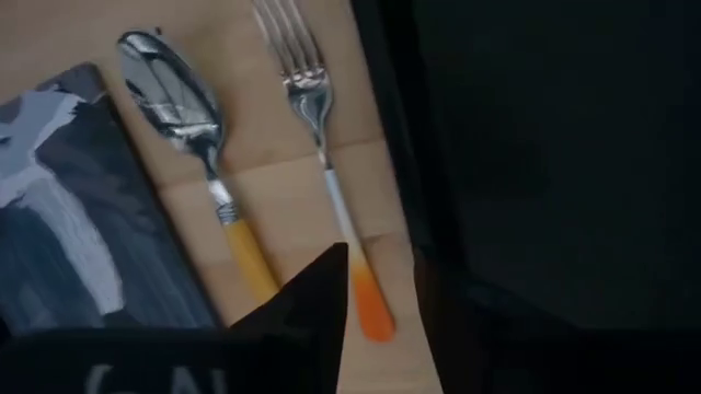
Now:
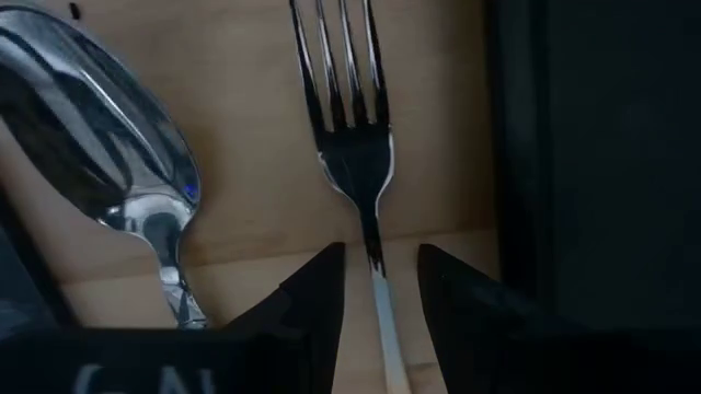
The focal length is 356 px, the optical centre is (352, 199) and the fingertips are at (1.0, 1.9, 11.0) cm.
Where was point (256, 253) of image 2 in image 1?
[261, 163]
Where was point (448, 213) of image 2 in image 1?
[367, 127]
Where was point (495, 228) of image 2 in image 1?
[385, 140]
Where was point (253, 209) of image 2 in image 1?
[256, 134]
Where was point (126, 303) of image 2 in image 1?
[193, 201]
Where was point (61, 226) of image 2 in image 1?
[157, 153]
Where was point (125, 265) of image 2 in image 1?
[190, 176]
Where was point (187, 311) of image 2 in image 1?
[225, 205]
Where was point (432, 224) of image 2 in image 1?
[358, 135]
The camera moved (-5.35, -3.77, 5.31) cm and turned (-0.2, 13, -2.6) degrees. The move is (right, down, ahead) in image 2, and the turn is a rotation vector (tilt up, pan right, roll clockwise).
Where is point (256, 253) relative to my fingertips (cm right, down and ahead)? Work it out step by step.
Match in image 1: (261, 163)
Lens distortion: small
With the camera's turn undone = (261, 163) rotated by (0.2, -13, 2.6) degrees = (170, 152)
Disparity in y = 152 - 253 = -101 px
Pixels from centre = 152 - 199 = -47 px
Depth = (focal length × move down - pixels from centre × move ahead) / disparity = (356 × (-3.77) - (-47) × 5.31) / (-101) = (-1342.12 - (-249.57)) / (-101) = -1092.55 / (-101) = 10.8 cm
Right of the camera = (x - centre x) × depth / focal length = (256 - 352) × 10.8 / 356 = -2.9 cm
Down from the camera = (y - centre y) × depth / focal length = (253 - 199) × 10.8 / 356 = 1.6 cm
From the fingertips = (right, down, depth) - fingertips = (-2.9, 1.6, 10.8) - (1.0, 1.9, 11.0) = (-3.9, -0.3, -0.2) cm
Between the fingers? maybe
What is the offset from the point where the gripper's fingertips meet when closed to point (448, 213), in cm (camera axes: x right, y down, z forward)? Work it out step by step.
Match in image 1: (367, 127)
Lens distortion: small
With the camera's turn undone = (367, 127) rotated by (0.2, -13, 2.6) degrees = (289, 123)
Disparity in x = 289 - 448 = -159 px
Pixels from centre = 289 - 352 = -63 px
Depth = (focal length × move right - pixels from centre × move ahead) / disparity = (356 × (-5.35) - (-63) × 5.31) / (-159) = (-1904.6 - (-334.53)) / (-159) = -1570.07 / (-159) = 9.9 cm
Right of the camera = (x - centre x) × depth / focal length = (448 - 352) × 9.9 / 356 = 2.7 cm
Down from the camera = (y - centre y) × depth / focal length = (213 - 199) × 9.9 / 356 = 0.4 cm
From the fingertips = (right, down, depth) - fingertips = (2.7, 0.4, 9.9) - (1.0, 1.9, 11.0) = (1.7, -1.5, -1.1) cm
Between the fingers? no
